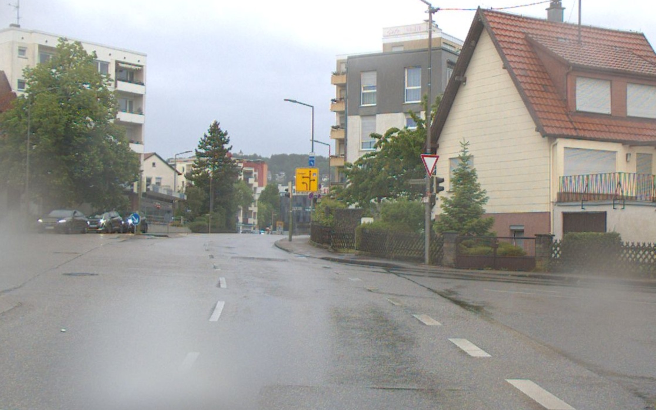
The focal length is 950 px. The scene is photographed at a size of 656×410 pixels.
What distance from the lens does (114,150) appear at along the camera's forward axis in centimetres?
7471

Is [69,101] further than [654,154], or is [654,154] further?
[69,101]

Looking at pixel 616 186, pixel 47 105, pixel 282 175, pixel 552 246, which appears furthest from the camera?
pixel 47 105

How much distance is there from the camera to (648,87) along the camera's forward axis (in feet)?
116

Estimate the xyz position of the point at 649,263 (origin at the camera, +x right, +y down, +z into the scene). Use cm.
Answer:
(905, 156, 2633)

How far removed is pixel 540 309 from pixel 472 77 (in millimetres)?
21697

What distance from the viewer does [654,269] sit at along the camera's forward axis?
88.6 feet

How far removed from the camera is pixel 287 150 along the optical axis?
205ft

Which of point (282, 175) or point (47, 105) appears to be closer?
point (282, 175)

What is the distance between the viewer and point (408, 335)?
1243cm

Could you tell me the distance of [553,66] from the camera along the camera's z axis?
34.3m

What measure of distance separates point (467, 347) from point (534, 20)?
27.3m

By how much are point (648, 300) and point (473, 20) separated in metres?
19.7

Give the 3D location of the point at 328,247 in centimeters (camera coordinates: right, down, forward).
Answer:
(2, 169, 3997)

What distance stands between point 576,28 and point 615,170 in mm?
6822

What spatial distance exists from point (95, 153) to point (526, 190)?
46.4m

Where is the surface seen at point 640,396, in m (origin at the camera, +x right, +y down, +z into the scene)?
(2.83, 1.65, 8.45)

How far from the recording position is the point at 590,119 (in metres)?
33.6

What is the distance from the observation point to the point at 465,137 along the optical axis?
37099 millimetres

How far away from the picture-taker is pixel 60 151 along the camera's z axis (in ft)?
238

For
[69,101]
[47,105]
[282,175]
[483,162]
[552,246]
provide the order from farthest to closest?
[69,101], [47,105], [282,175], [483,162], [552,246]

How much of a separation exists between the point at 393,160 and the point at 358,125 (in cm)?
2286

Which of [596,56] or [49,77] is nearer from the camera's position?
[596,56]
